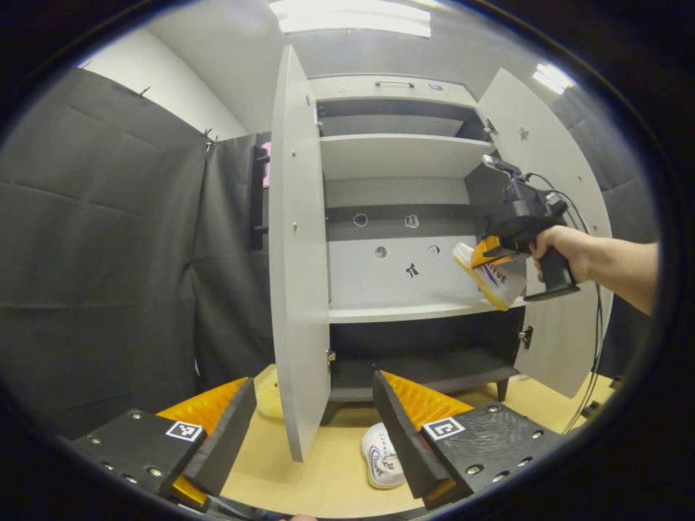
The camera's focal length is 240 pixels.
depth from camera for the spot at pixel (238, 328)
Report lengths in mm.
Around 805 mm.
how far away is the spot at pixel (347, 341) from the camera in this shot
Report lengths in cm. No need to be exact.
Maybe 69 cm.
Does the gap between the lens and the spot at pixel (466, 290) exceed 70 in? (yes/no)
No.
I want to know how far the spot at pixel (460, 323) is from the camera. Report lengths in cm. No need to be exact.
About 67 cm from the camera.
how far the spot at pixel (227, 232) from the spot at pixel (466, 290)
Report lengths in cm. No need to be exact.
About 93 cm.
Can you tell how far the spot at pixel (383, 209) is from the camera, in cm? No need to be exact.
It's about 74 cm away.
